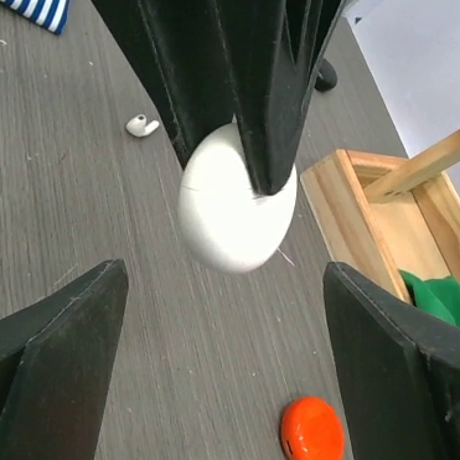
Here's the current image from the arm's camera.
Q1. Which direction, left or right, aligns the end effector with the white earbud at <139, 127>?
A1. For the white earbud at <139, 127>, it's left.

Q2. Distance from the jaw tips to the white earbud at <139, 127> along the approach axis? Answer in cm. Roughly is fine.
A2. 20 centimeters.

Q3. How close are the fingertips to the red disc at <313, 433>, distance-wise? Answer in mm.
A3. I estimate 224 millimeters.

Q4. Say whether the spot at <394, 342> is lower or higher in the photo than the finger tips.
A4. The spot at <394, 342> is lower in the photo.

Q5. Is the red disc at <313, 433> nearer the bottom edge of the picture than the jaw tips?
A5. Yes.

